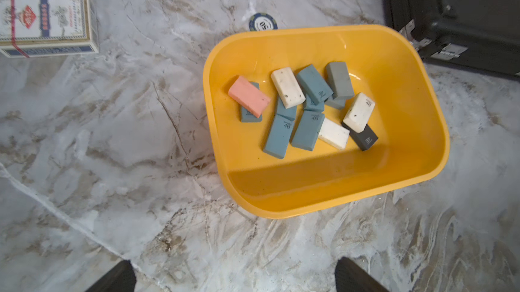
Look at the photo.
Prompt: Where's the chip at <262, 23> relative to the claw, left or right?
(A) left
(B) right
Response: (B) right

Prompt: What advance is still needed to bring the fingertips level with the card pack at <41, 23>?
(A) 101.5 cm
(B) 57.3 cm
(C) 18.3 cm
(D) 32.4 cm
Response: (C) 18.3 cm

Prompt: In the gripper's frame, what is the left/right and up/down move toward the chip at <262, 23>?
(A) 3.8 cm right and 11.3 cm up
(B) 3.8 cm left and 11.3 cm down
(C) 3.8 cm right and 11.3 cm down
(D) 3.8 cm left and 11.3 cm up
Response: (A) 3.8 cm right and 11.3 cm up

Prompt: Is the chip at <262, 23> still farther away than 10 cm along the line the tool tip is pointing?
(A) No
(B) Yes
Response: (B) Yes

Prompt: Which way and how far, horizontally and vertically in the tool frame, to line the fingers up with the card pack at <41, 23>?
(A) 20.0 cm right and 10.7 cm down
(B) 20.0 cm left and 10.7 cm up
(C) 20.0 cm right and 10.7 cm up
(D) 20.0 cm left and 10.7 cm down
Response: (B) 20.0 cm left and 10.7 cm up

